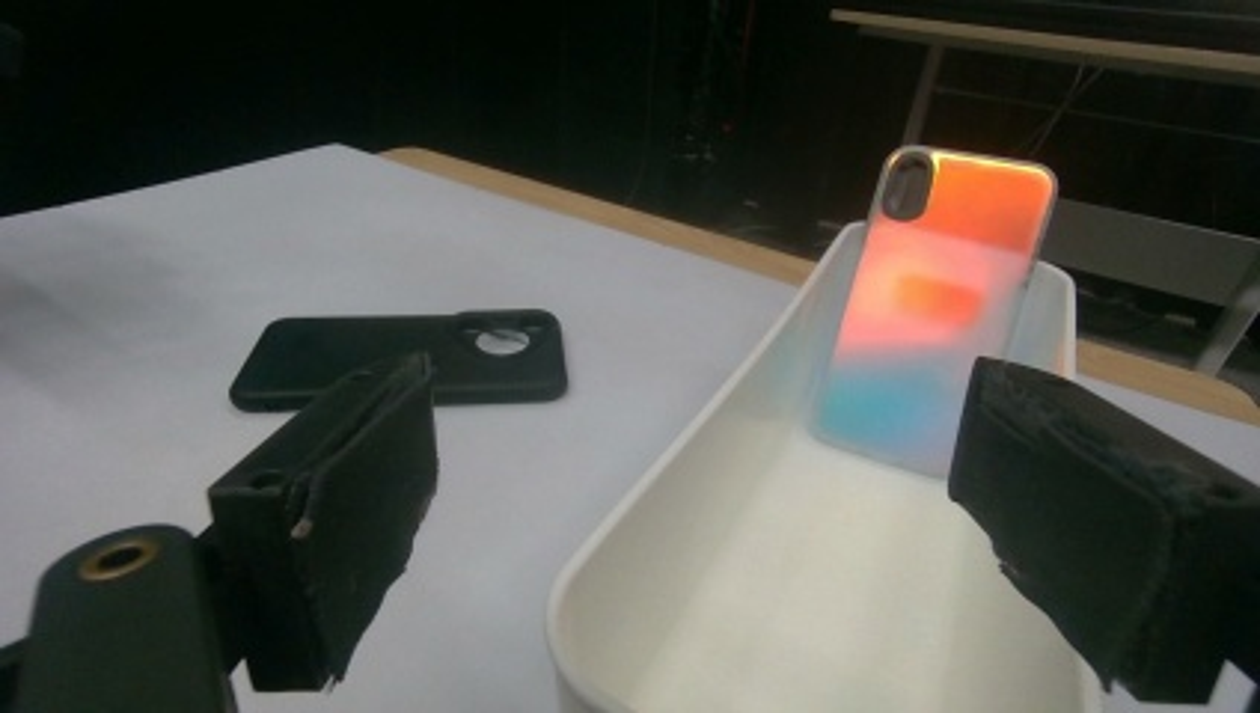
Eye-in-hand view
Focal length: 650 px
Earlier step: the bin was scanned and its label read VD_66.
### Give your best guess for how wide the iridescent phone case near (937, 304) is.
7.3 centimetres

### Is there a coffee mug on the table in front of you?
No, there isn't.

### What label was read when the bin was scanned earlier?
VD_66

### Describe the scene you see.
A white-topped table holds a dark phone case lying flat and a long white bin with a colourful, iridescent phone case leaning up at its far end. Your two dark gripper fingers are in the foreground. The background is mostly dark, with another table partly visible at the upper right.

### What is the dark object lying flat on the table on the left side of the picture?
It is a dark phone case with a camera cutout.

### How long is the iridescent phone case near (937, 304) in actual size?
14.5 centimetres

